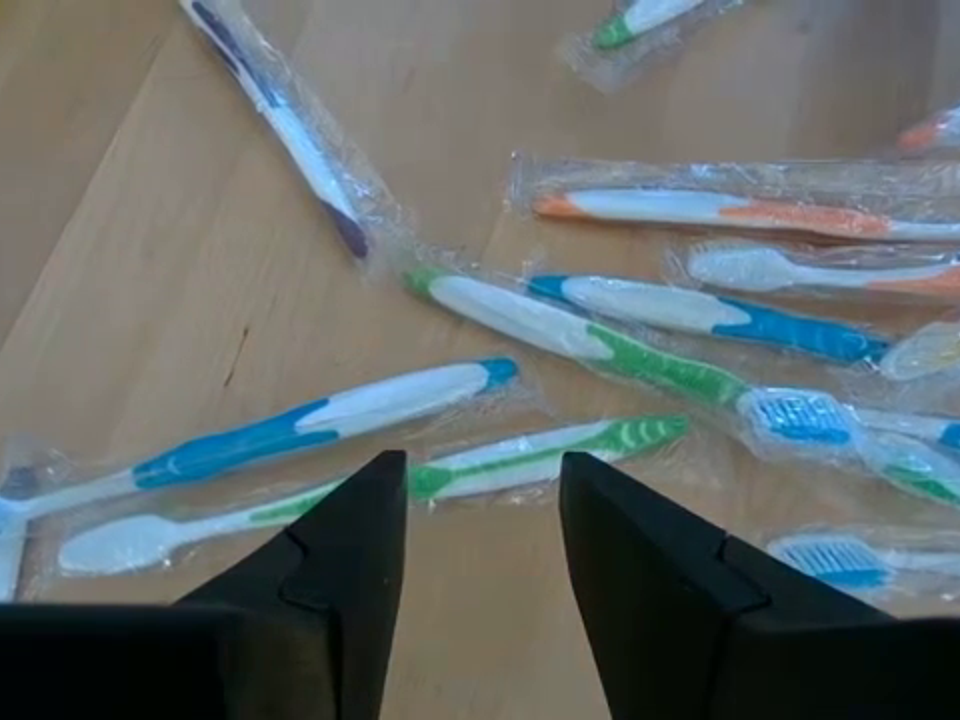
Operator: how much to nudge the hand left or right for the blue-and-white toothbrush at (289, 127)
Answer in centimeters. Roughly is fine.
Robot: Left: 6 cm
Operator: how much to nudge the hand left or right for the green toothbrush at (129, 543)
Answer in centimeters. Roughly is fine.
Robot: Left: 9 cm
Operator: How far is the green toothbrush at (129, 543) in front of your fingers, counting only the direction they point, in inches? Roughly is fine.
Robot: Approximately 2 in
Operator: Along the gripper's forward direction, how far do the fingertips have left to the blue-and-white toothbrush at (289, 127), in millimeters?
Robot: Approximately 142 mm
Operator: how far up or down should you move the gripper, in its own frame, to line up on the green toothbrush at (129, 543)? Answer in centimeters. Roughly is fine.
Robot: Down: 5 cm
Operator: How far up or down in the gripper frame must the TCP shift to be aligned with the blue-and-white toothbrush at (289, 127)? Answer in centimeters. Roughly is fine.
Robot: Up: 6 cm
